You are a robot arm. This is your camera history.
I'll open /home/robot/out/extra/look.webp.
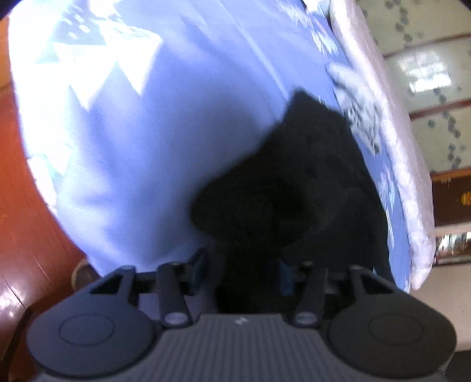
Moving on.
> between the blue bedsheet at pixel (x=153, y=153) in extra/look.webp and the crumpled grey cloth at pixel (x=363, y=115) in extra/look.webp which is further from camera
crumpled grey cloth
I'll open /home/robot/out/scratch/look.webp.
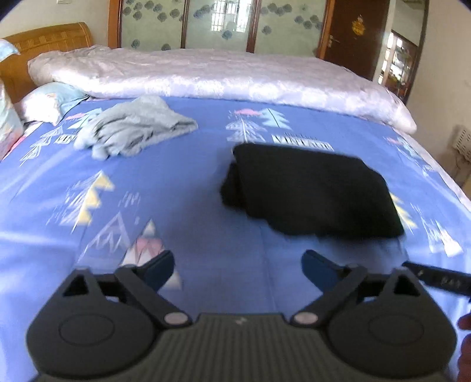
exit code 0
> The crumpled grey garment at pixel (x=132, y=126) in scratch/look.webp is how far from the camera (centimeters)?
37
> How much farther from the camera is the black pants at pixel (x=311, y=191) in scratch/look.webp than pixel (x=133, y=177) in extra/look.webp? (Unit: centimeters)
15
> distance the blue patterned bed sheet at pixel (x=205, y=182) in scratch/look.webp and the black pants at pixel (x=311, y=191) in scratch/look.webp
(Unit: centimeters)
17
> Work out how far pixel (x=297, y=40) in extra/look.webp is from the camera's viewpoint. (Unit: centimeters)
35
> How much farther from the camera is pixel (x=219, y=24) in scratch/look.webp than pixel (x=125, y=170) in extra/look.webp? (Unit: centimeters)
137
